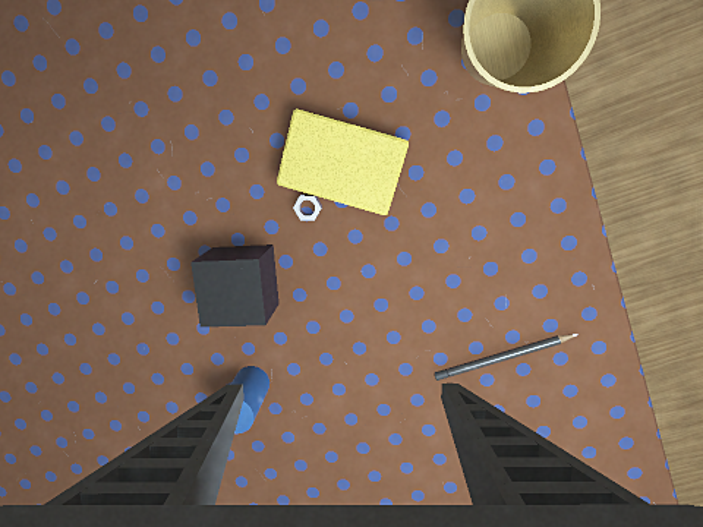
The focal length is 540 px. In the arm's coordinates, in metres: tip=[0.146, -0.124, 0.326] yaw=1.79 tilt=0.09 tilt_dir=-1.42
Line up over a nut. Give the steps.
Nut: pixel (299, 207)
Spot straight below the gripper: (374, 210)
Gap right in the image ≈ -0.060 m
Gap up in the image ≈ 0.004 m
Image right, in the arm's axes = (cos(yaw), sin(yaw)) = (cos(1.79), sin(1.79)) = (-0.217, 0.976)
Image up, in the arm's axes = (-sin(yaw), cos(yaw)) = (-0.976, -0.217)
Move = gap right × image right + gap up × image up = -0.060 × (-0.217, 0.976) + 0.004 × (-0.976, -0.217) = (0.009, -0.059) m
New position = tip + move = (0.146, -0.124) + (0.009, -0.059) = (0.155, -0.183) m
Length of the move = √(0.009² + (-0.059)²) = 0.060 m
Already lined up (within 0.02 m)? 0.060 ≥ 0.02, so no
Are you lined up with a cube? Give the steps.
Cube: pixel (236, 286)
Spot straight below the gripper: (374, 210)
Gap right in the image ≈ -0.101 m
Gap up in the image ≈ -0.049 m
Image right, in the arm's axes = (cos(yaw), sin(yaw)) = (cos(1.79), sin(1.79)) = (-0.217, 0.976)
Image up, in the arm's axes = (-sin(yaw), cos(yaw)) = (-0.976, -0.217)
Move = gap right × image right + gap up × image up = -0.101 × (-0.217, 0.976) + (-0.049) × (-0.976, -0.217) = (0.070, -0.088) m
New position = tip + move = (0.146, -0.124) + (0.070, -0.088) = (0.216, -0.212) m
Length of the move = √(0.070² + (-0.088)²) = 0.112 m
Lined up (within 0.02 m)? 0.112 ≥ 0.02, so no
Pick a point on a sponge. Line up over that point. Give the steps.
Sponge: pixel (341, 161)
Spot straight below the gripper: (374, 210)
Gap right in the image ≈ -0.024 m
Gap up in the image ≈ 0.040 m
Image right, in the arm's axes = (cos(yaw), sin(yaw)) = (cos(1.79), sin(1.79)) = (-0.217, 0.976)
Image up, in the arm's axes = (-sin(yaw), cos(yaw)) = (-0.976, -0.217)
Move = gap right × image right + gap up × image up = -0.024 × (-0.217, 0.976) + 0.040 × (-0.976, -0.217) = (-0.034, -0.032) m
New position = tip + move = (0.146, -0.124) + (-0.034, -0.032) = (0.112, -0.156) m
Length of the move = √((-0.034)² + (-0.032)²) = 0.047 m
Already lined up (within 0.02 m)? 0.047 ≥ 0.02, so no
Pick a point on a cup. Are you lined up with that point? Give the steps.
Cup: pixel (527, 41)
Spot straight below the gripper: (374, 210)
Gap right in the image ≈ 0.106 m
Gap up in the image ≈ 0.121 m
Image right, in the arm's axes = (cos(yaw), sin(yaw)) = (cos(1.79), sin(1.79)) = (-0.217, 0.976)
Image up, in the arm's axes = (-sin(yaw), cos(yaw)) = (-0.976, -0.217)
Move = gap right × image right + gap up × image up = 0.106 × (-0.217, 0.976) + 0.121 × (-0.976, -0.217) = (-0.141, 0.077) m
New position = tip + move = (0.146, -0.124) + (-0.141, 0.077) = (0.005, -0.047) m
Length of the move = √((-0.141)² + 0.077²) = 0.161 m
Lined up (within 0.02 m)? 0.161 ≥ 0.02, so no
